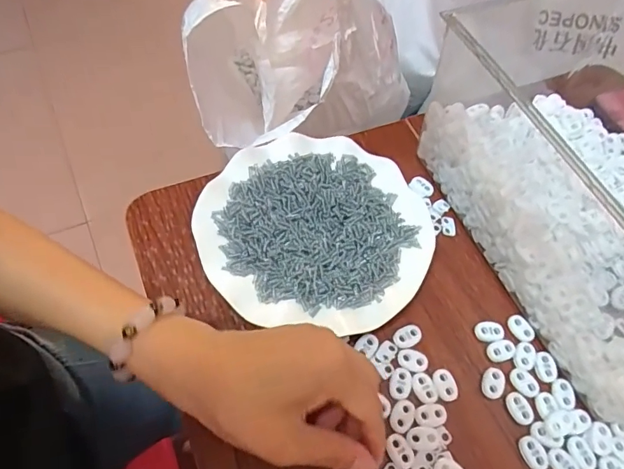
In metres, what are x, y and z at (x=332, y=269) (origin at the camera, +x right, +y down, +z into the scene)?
(0.016, 0.027, 0.359)

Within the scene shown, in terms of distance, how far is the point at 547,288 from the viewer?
13.54 inches

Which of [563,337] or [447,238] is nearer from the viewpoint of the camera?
[563,337]

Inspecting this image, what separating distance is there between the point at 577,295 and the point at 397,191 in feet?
0.529

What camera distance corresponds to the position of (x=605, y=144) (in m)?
0.426

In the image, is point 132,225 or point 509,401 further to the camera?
point 132,225

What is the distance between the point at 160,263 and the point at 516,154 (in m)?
0.319

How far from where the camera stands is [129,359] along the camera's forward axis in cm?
24.8

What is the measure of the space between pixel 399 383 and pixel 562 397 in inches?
4.79

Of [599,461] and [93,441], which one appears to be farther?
[93,441]

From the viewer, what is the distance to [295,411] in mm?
246

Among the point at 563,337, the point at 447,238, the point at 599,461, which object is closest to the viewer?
the point at 599,461

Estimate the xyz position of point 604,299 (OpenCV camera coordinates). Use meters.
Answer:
(0.236, 0.052, 0.370)

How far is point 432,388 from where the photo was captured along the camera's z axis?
1.092ft

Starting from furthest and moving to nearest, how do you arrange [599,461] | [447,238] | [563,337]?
[447,238]
[563,337]
[599,461]

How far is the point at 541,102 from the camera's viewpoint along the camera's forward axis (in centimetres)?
45.8

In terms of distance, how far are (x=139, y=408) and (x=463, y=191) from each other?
360 mm

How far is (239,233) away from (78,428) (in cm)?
22.8

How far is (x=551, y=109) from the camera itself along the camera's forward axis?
45.3 cm

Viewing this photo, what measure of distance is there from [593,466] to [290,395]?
229mm

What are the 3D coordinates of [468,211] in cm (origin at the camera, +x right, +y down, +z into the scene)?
(13.6, -2.0, 39.6)

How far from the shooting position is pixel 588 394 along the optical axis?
338 mm

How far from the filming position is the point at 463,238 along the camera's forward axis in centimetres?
40.7
